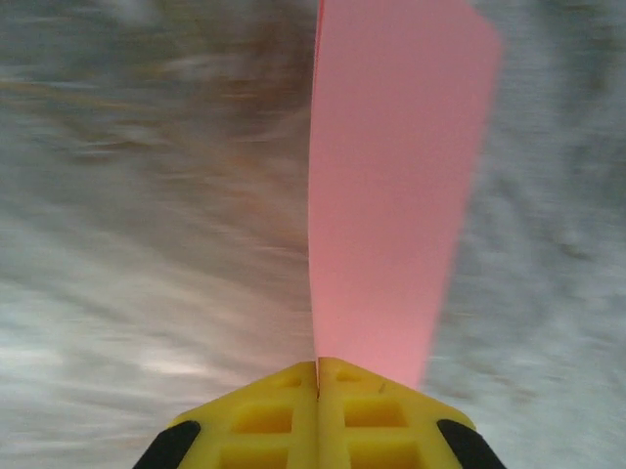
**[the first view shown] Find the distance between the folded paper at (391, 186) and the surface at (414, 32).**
5.2 cm

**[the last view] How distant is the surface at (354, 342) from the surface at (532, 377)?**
11.6 cm

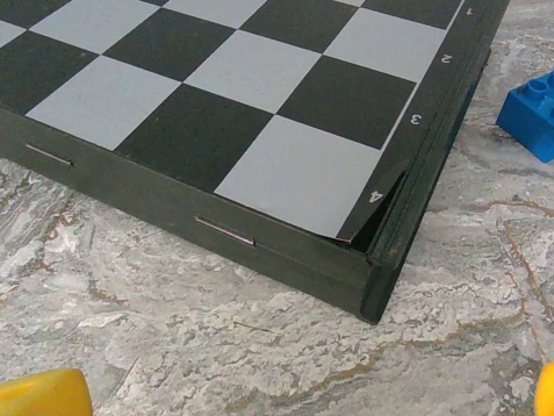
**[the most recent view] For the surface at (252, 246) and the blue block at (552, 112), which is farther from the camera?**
The blue block at (552, 112)

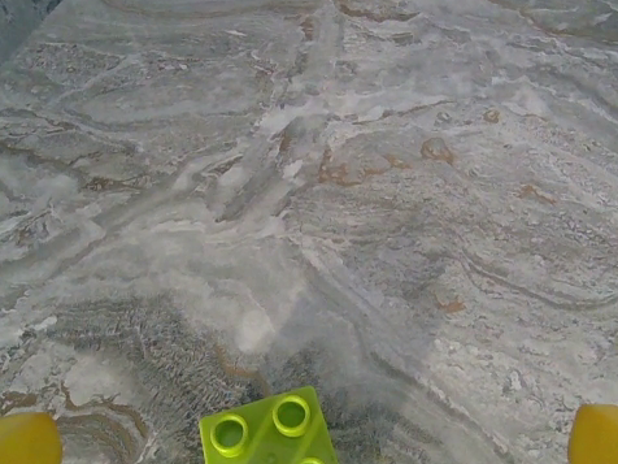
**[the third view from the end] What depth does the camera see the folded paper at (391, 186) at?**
13.6 cm

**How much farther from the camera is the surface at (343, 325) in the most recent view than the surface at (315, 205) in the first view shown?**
4.2 cm

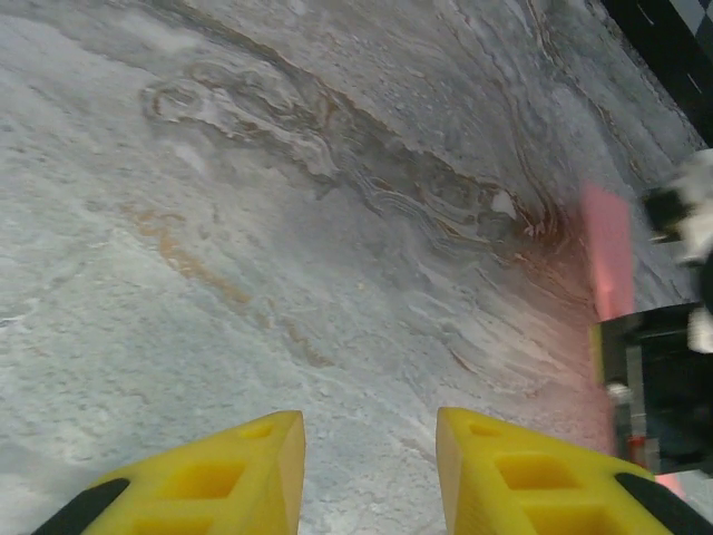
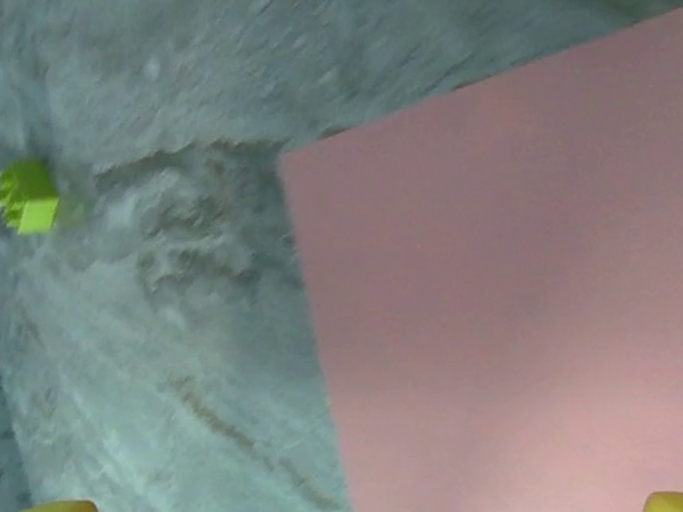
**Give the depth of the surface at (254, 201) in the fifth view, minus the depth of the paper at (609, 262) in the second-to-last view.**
-8.7 cm

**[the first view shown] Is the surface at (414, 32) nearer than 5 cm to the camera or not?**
Nope

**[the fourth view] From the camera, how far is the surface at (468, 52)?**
30.9 cm

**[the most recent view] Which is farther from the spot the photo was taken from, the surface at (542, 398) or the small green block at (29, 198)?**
The small green block at (29, 198)

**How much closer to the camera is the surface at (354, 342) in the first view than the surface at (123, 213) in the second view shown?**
4.6 cm

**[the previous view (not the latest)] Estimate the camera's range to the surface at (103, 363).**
18.5 cm

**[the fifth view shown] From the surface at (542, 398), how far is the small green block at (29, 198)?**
32.6 cm

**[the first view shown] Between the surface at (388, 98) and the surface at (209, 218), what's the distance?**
7.2 cm

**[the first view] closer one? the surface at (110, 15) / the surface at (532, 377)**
The surface at (110, 15)

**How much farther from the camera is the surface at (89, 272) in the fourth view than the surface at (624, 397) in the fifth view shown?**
3.4 cm

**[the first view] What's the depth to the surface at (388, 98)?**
12.9 cm

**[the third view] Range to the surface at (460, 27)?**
27.7 cm

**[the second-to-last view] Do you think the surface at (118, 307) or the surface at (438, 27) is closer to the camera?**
The surface at (118, 307)

